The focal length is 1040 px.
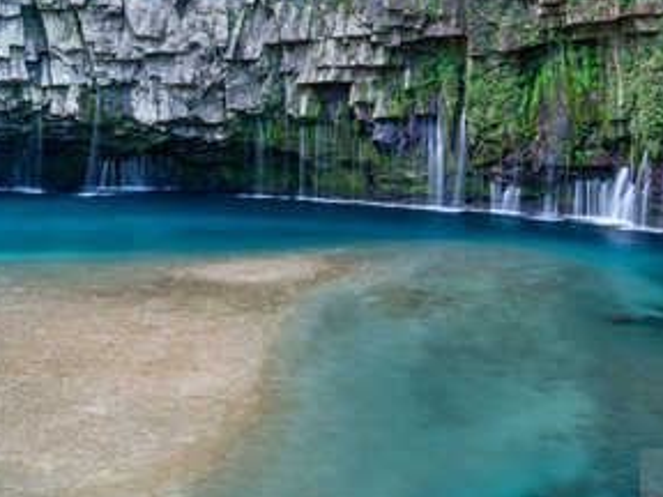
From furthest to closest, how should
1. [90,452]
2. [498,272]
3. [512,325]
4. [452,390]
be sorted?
[498,272] > [512,325] > [452,390] > [90,452]

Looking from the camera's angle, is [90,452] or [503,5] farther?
[503,5]

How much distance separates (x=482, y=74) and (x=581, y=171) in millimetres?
3493

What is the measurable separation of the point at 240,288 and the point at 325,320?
8.06 feet

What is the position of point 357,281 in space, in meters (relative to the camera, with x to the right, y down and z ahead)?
(0.42, 0.54, 17.28)

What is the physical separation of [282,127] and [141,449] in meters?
21.7

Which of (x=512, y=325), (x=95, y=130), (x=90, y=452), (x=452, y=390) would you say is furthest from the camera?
(x=95, y=130)

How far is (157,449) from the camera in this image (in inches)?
358

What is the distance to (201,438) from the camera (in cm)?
943

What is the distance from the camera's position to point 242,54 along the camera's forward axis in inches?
1140

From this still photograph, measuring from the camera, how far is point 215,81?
29.4 m

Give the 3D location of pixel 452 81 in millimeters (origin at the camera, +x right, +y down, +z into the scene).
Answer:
(3141, -4380, 27032)

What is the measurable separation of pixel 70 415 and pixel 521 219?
17.7 m

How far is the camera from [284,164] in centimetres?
3094

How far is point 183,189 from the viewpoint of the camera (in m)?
33.0

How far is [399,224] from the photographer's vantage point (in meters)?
25.0

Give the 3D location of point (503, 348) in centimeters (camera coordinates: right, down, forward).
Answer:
(216, 126, 1342)

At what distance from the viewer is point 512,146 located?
2638 centimetres

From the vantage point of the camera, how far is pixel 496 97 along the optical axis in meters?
26.3

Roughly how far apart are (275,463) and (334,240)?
13326 millimetres

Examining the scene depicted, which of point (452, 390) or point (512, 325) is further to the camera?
point (512, 325)

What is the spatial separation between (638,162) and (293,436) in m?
16.8
